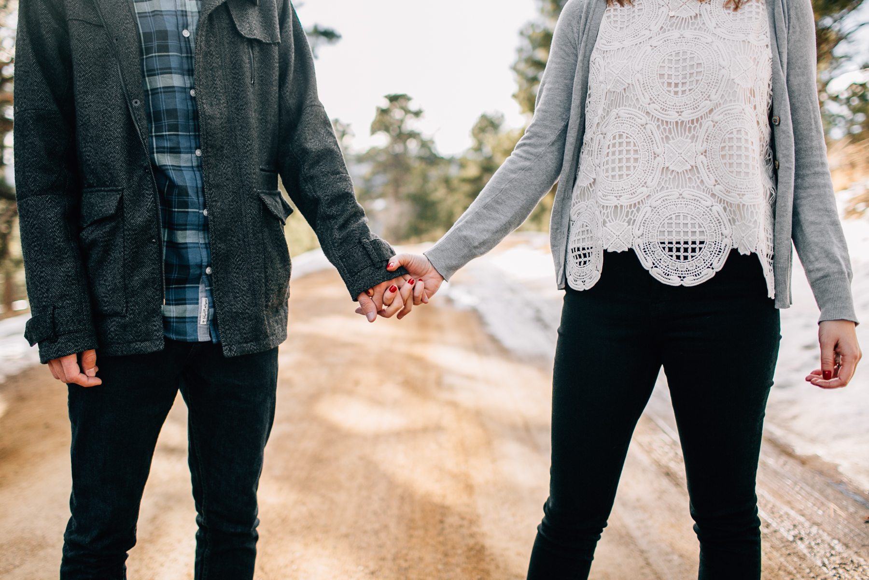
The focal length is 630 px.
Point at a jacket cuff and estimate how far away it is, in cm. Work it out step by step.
Position in the image: (56, 336)
Edges: (26, 325), (95, 348)
Apparent size = √((95 − 26)² + (348 − 325)²) = 73 px
Actual size ≈ 12.0 cm
Depth = focal length × actual size ÷ apparent size = 630 × 12.0 ÷ 73 = 103.6 cm
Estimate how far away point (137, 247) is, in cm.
111.1
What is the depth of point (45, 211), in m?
1.050
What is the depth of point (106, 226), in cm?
108.2
